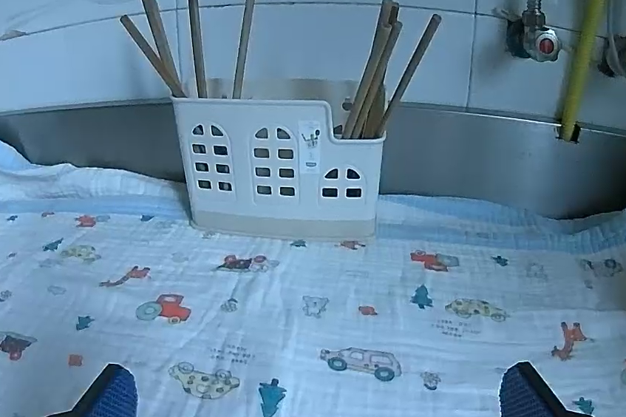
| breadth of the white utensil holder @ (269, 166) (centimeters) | 19 |
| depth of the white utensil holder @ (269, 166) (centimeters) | 41 |
